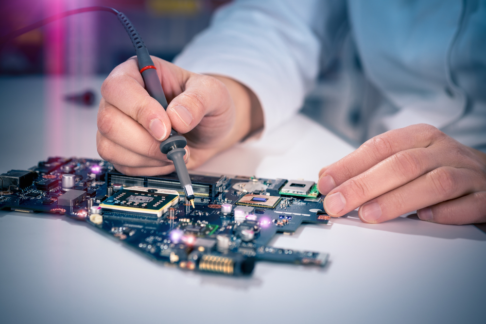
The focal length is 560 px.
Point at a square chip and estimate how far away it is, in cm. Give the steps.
Position in the image: (141, 201)
Endpoints: (99, 204), (178, 198)
Apparent size = √((178 − 99)² + (204 − 198)²) = 79 px
True size ≈ 4.3 cm
Distance from the camera = focal length × true size ÷ apparent size = 560 × 4.3 ÷ 79 = 30.5 cm
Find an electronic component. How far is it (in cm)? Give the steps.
Position in the image: (173, 182)
Endpoints: (108, 179), (227, 185)
Apparent size = √((227 − 108)² + (185 − 179)²) = 119 px
True size ≈ 7.0 cm
Distance from the camera = focal length × true size ÷ apparent size = 560 × 7.0 ÷ 119 = 32.9 cm
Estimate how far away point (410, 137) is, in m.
0.324
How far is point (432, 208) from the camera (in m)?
0.305
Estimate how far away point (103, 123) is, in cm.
32.5
